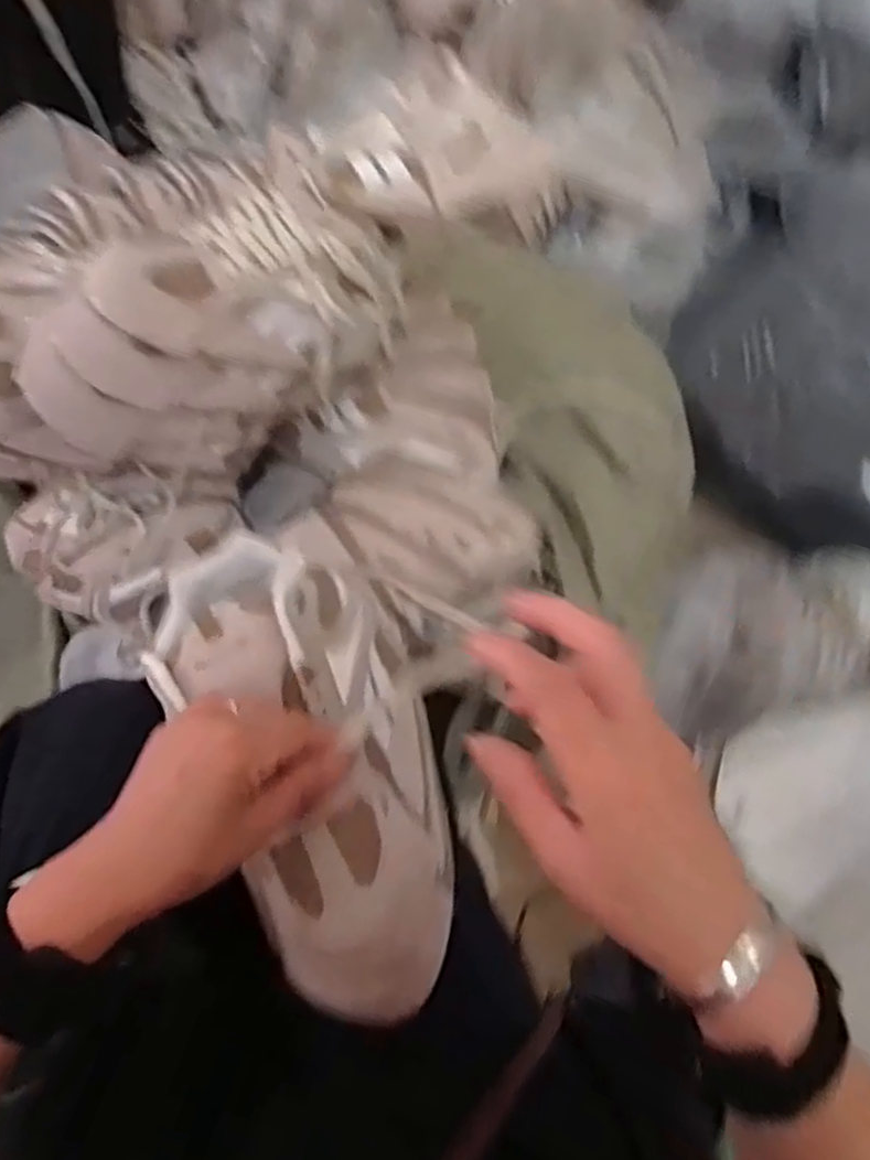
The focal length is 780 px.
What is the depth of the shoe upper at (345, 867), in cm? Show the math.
Opposite edges: (224, 538), (434, 985)
Actual span ≈ 27.6 cm
Span in pixels = √((434 - 224)² + (985 - 538)²) = 494 px
Distance from the camera = focal length · actual span / span in pixels = 780 · 27.6 / 494 = 43.6 cm
